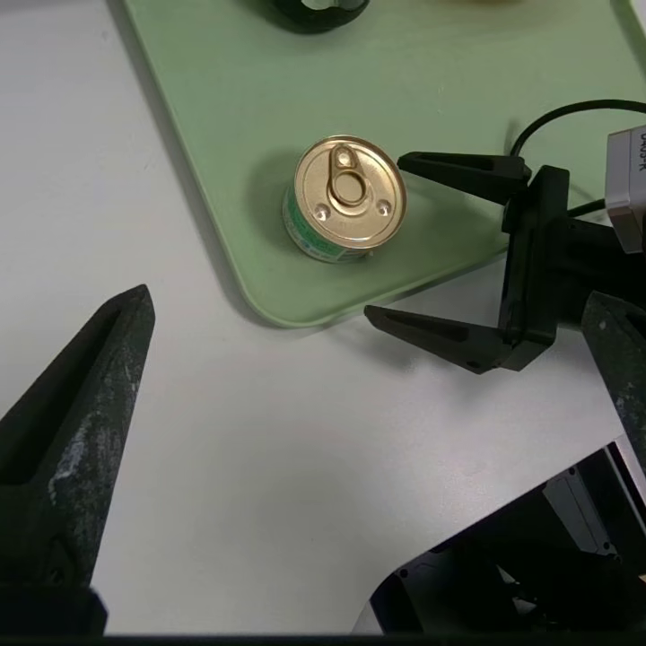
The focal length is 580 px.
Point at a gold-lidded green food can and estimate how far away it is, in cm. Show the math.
Location: (344, 200)
Edge pixels: (322, 260), (370, 143)
Size in pixels = √((370 − 322)² + (260 − 143)²) = 126 px
True size ≈ 7.1 cm
Depth = focal length × true size ÷ size in pixels = 580 × 7.1 ÷ 126 = 32.7 cm
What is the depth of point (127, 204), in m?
0.316
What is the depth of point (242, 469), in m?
0.307
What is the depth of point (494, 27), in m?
0.419
